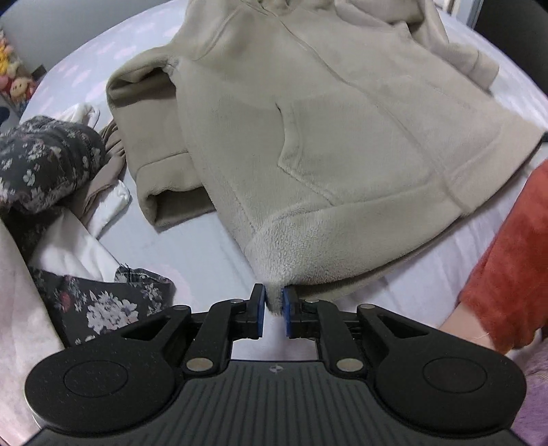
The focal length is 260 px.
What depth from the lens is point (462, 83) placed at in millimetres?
316

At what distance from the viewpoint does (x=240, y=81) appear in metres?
0.316

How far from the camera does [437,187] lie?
244mm

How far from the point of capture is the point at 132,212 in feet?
0.892

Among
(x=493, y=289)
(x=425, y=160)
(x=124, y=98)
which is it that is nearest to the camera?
(x=493, y=289)

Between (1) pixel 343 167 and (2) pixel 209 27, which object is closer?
(1) pixel 343 167

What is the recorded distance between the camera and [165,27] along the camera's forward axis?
0.503m

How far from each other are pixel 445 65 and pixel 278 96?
36.5 centimetres

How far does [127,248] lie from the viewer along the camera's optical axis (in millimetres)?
254

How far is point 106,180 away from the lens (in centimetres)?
27.0

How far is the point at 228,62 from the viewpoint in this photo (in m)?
0.330

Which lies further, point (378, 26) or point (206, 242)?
point (378, 26)

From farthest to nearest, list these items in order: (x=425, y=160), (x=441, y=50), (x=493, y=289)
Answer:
1. (x=441, y=50)
2. (x=425, y=160)
3. (x=493, y=289)

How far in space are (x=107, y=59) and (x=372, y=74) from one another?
2.208 ft

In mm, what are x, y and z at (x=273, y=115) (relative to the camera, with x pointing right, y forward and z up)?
(-1, 277, 137)

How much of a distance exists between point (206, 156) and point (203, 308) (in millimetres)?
141

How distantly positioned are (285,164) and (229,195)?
0.064 meters

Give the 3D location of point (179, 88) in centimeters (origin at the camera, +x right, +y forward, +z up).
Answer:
(-12.1, 27.7, 18.4)

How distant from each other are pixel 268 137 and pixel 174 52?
0.793ft

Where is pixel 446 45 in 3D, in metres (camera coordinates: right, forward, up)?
(0.394, 0.369, 0.430)

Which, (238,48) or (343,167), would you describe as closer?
(343,167)

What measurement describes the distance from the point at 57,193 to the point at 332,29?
53.9 centimetres

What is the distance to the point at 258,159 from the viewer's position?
0.233 metres
